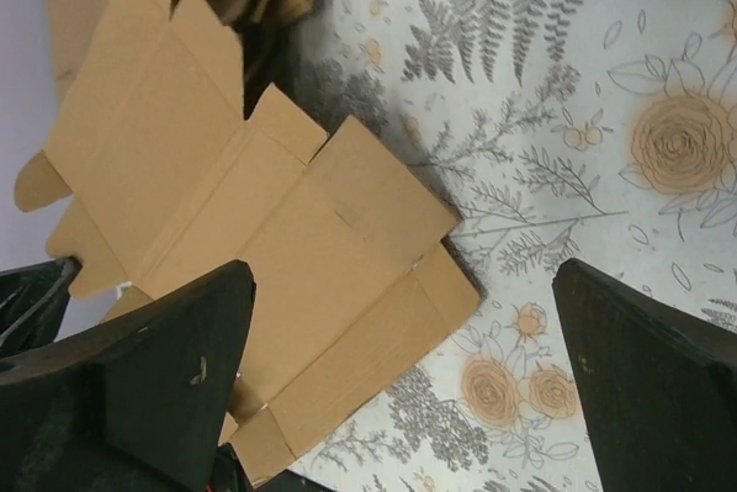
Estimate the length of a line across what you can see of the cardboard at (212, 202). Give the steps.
Real span: about 31.4 cm
Opposite edges: (81, 67), (389, 384)
Apparent span = sqrt((389 - 81)^2 + (384 - 67)^2) = 442 px
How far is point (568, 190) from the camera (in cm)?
26.1
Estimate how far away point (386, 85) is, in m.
0.337
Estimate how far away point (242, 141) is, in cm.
32.7
